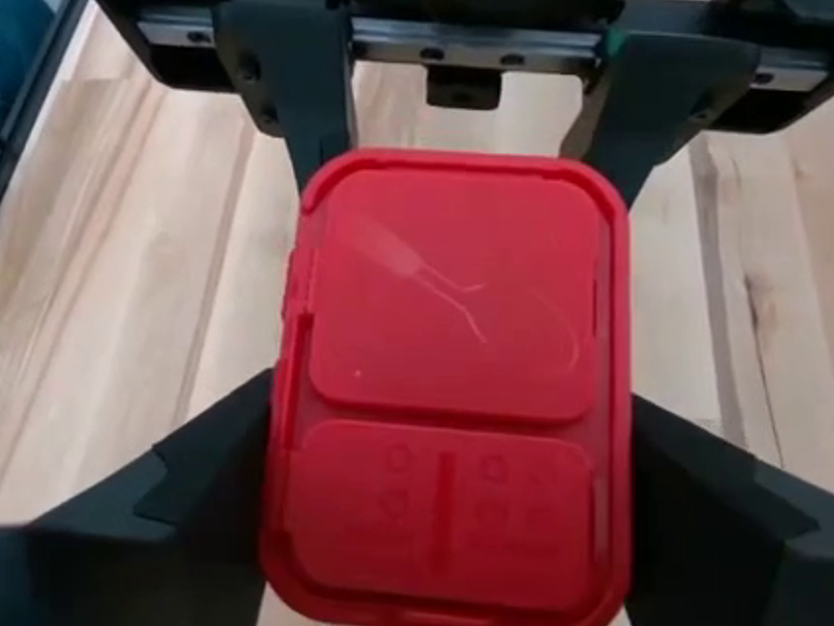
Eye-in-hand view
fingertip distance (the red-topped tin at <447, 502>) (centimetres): 3
